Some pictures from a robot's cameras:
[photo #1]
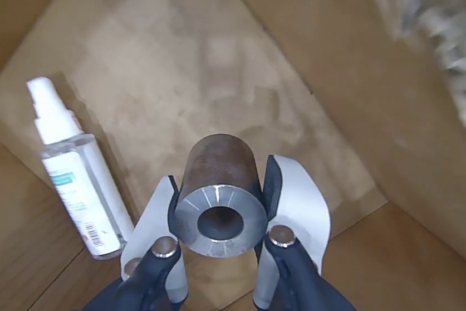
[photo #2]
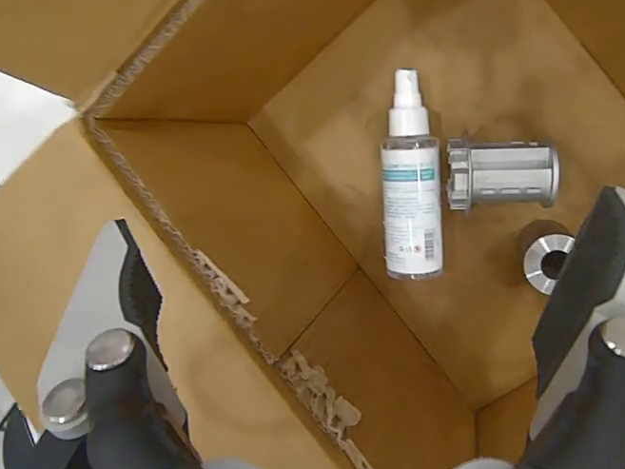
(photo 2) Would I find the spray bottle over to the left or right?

right

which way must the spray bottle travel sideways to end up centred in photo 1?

right

